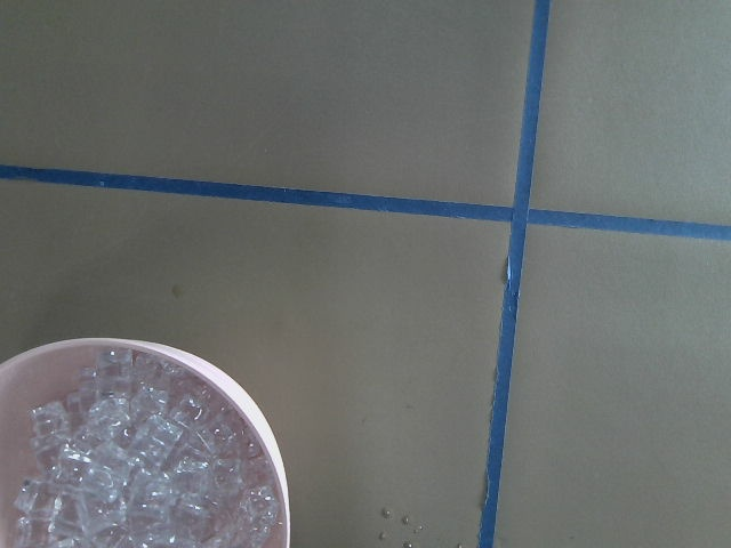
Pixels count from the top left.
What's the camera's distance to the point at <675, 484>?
Close to 0.367 m.
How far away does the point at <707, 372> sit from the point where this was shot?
The point at <707, 372> sits about 0.363 m away.
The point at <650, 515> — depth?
0.368 m from the camera.
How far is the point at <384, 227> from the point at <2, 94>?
roughly 0.283 m
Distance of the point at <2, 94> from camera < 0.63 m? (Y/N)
Y.
